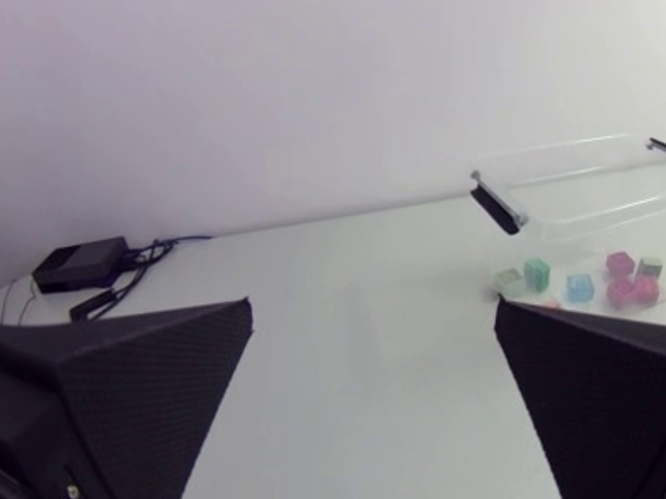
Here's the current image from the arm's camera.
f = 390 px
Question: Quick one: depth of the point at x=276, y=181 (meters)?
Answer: about 0.732 meters

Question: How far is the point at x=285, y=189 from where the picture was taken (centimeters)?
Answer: about 74.1 centimeters

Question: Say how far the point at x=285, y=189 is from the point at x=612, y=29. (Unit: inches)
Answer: about 29.8 inches

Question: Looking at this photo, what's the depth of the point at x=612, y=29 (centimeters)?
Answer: about 53.3 centimeters

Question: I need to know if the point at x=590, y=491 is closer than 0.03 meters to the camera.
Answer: no

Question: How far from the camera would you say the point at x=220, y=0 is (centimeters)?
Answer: about 55.0 centimeters

